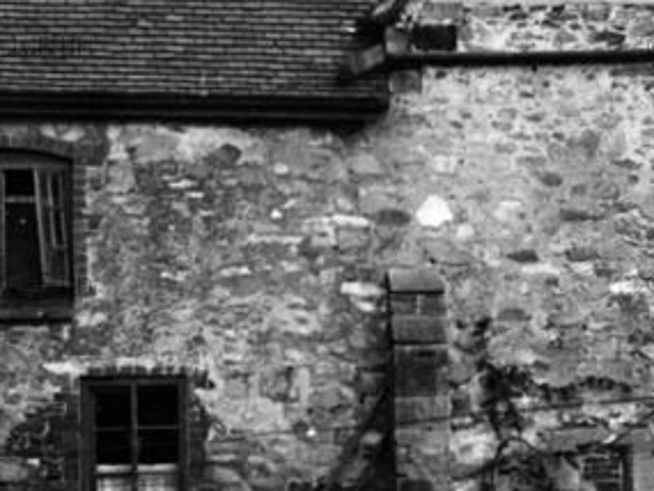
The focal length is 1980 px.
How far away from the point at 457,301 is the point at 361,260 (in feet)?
3.15

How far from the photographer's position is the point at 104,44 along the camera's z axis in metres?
18.5

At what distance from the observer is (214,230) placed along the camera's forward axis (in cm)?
1800

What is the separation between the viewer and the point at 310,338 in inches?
709

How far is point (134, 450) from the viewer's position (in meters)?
17.8

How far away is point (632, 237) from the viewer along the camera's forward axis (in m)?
18.2

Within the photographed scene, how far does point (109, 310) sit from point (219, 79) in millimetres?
2347

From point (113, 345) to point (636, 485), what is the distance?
193 inches

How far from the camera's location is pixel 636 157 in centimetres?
1822

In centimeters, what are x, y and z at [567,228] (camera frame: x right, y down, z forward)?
(222, -16, 1816)

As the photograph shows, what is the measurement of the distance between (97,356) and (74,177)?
163 cm

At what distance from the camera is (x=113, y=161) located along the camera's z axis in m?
18.0

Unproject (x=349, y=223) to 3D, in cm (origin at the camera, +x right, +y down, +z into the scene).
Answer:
(21, -20, 1812)

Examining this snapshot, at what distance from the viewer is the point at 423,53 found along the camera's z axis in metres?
18.1

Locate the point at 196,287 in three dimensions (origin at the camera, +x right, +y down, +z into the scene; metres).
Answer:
(-1.19, 0.39, 17.95)

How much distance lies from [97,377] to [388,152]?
132 inches

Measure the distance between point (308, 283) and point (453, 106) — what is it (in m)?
2.11

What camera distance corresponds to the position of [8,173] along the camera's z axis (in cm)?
1801
